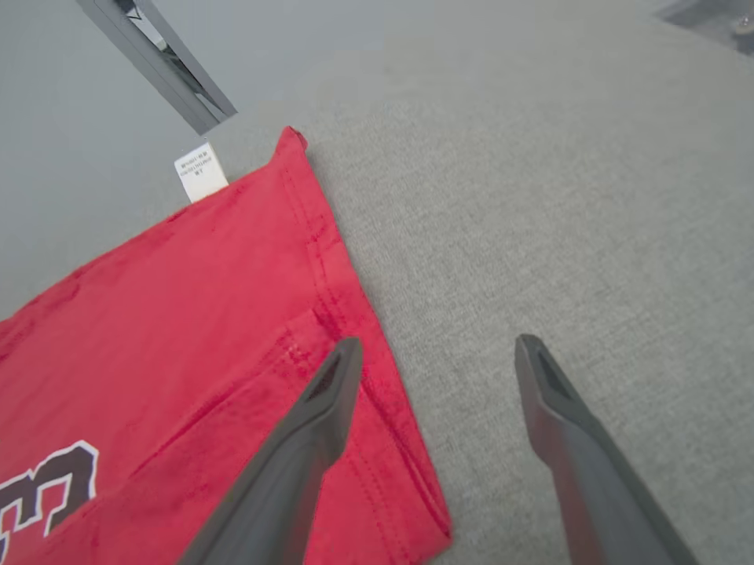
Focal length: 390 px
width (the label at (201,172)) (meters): 0.027
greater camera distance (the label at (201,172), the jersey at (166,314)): label
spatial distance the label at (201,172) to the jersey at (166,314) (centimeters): 9.4
